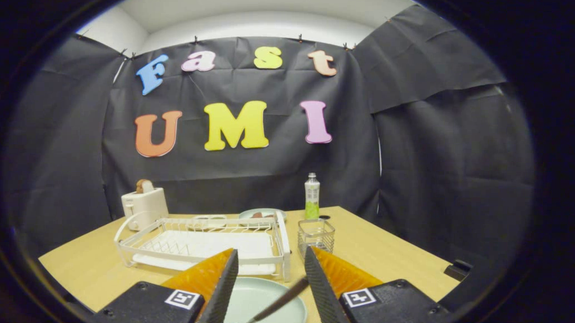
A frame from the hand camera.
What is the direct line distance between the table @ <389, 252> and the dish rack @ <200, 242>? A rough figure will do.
53 cm

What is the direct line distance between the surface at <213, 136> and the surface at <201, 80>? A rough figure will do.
42 cm

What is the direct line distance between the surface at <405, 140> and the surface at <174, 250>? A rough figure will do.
116 cm

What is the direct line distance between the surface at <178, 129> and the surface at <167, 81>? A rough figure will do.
41 cm

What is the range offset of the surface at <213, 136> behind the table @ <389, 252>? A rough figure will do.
53 cm

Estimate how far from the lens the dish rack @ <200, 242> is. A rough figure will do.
43 cm

